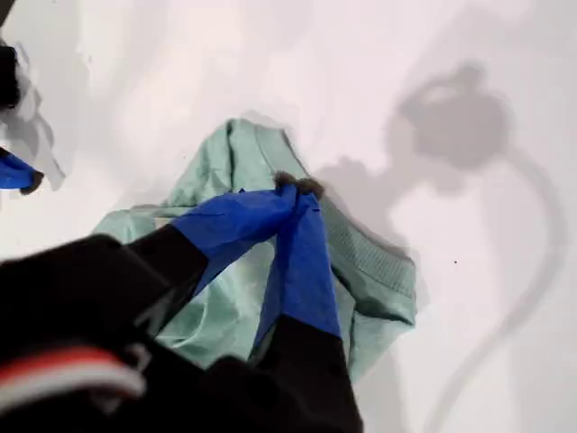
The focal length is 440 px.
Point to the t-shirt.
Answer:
[379, 271]

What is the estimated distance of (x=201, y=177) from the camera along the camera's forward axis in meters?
0.252

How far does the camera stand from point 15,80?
391mm
